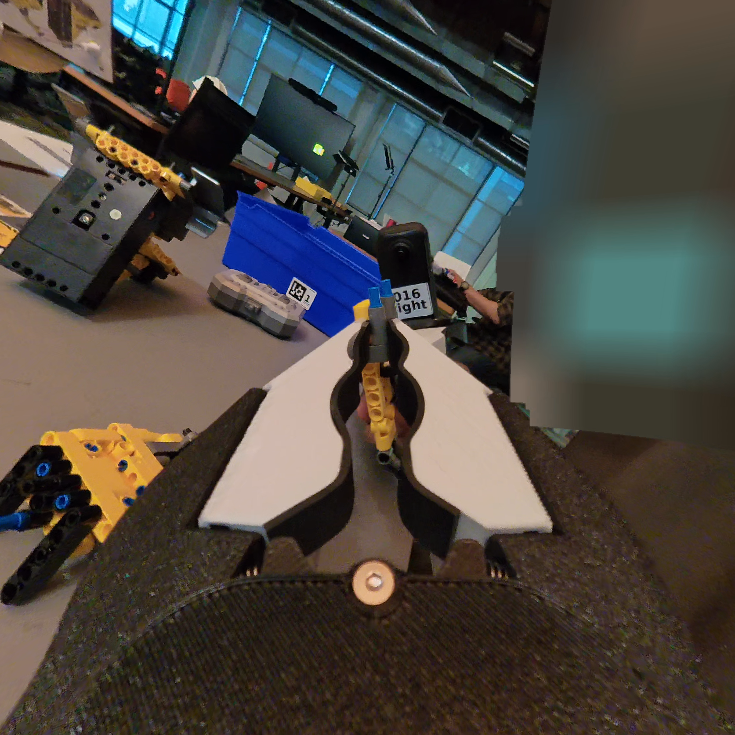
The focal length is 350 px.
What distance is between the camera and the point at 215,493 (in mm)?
71

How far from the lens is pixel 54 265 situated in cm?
25.4

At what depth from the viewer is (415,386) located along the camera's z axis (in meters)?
0.097

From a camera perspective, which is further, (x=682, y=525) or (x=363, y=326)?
(x=682, y=525)

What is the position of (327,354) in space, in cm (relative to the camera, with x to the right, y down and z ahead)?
(-1.2, -0.4, 11.1)

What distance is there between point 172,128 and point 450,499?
7.435 ft

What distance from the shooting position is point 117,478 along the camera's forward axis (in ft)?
0.501

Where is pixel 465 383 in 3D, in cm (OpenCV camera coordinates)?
(2.8, 0.4, 9.8)

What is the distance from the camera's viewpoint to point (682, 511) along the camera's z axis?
0.170 meters

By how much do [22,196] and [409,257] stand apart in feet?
1.359

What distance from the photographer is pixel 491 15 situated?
346.8cm

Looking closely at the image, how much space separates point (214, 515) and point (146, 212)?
0.288m

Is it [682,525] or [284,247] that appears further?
[284,247]

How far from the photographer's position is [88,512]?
0.426 ft

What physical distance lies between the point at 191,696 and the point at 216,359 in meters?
0.297

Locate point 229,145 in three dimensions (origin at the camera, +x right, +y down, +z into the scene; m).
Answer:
(-0.782, -1.277, 2.029)

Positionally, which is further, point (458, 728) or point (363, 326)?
point (363, 326)

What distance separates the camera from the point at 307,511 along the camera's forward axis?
0.067 m

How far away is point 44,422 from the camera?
190mm

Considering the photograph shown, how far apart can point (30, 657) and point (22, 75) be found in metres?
5.345

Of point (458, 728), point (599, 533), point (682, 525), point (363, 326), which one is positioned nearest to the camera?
point (458, 728)

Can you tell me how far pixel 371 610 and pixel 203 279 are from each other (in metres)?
0.462

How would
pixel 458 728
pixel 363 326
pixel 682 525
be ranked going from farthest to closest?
pixel 682 525
pixel 363 326
pixel 458 728
